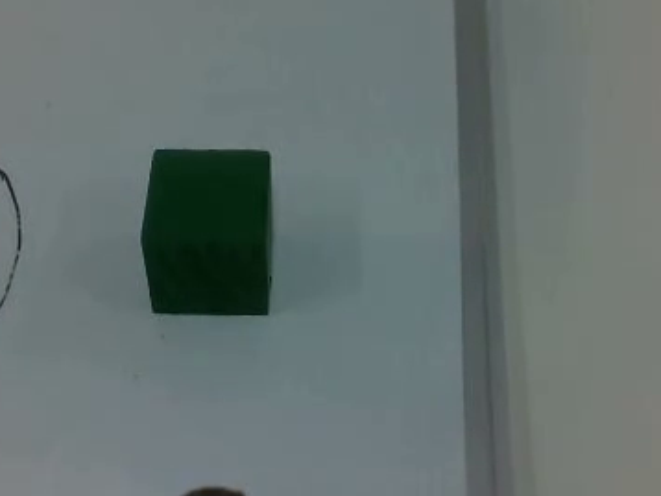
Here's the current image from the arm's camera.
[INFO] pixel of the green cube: [207, 231]
